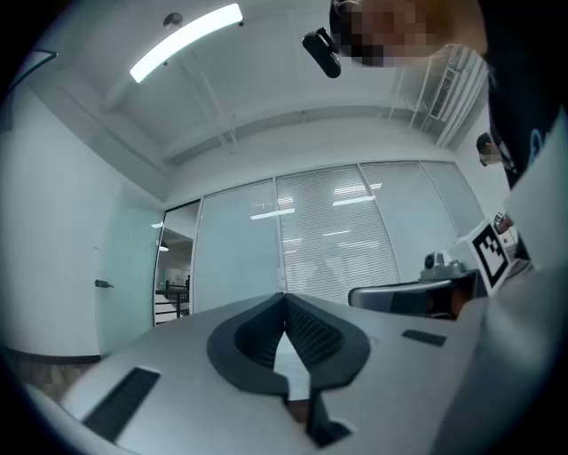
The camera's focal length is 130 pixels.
Which object, the point at (330, 123) or the point at (258, 252), has more distance to the camera?
The point at (330, 123).
Find the distance between the point at (385, 177) and the camera.
137 cm.
Which is farther out, the point at (176, 197) or the point at (201, 262)?
The point at (176, 197).
Could you estimate how far the point at (249, 214) is from the camera?
154 cm.
Please tell me the depth of the point at (269, 130) as seen from the camera.
212 cm.
